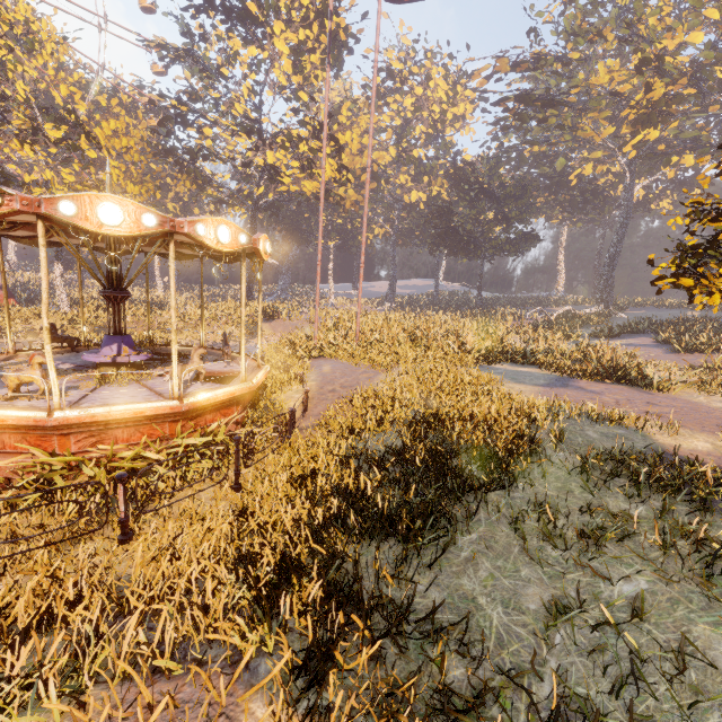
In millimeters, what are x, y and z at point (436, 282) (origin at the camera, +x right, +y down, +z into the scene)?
(12787, -13364, 61531)

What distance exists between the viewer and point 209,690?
9.42 ft

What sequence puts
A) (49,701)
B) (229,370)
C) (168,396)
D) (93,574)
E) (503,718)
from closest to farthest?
(49,701)
(503,718)
(93,574)
(168,396)
(229,370)

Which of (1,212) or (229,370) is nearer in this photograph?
(1,212)

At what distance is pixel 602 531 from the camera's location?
4812mm

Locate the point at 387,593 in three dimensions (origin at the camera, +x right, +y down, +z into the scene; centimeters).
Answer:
(30, 263, 408)

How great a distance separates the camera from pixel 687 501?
5.06 m

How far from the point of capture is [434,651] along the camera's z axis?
3541mm

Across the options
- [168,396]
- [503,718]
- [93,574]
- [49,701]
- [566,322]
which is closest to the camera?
[49,701]

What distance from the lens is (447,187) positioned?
53969mm

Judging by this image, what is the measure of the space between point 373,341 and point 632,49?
30490mm

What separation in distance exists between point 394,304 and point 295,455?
175 ft

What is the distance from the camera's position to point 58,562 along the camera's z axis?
16.3 feet

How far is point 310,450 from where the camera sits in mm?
8281

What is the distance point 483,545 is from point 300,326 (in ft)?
84.3

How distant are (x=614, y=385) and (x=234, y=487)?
12.7 meters

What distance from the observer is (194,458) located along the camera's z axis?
27.0ft

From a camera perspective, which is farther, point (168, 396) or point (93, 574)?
point (168, 396)

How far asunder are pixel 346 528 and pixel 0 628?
4.18 m

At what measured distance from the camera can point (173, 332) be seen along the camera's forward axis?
7285mm

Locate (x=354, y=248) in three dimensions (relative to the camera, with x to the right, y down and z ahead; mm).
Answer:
(-1164, -21066, 67750)

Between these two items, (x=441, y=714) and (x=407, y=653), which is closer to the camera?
(x=441, y=714)

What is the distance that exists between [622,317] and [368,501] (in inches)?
1554
